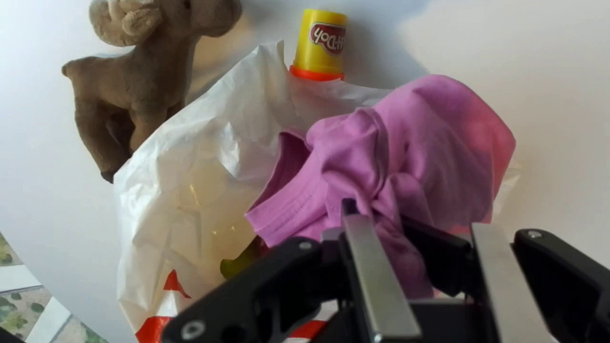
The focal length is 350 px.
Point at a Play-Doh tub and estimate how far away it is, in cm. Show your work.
Location: (320, 45)
Opposite edges: (297, 43), (343, 48)
Span in the image = √((343 − 297)² + (48 − 43)²) = 46 px
Actual span ≈ 4.0 cm
Depth = focal length × actual span / span in the image = 350 × 4.0 / 46 = 30.4 cm
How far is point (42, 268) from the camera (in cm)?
50.7
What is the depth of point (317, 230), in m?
0.16
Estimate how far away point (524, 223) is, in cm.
42.4
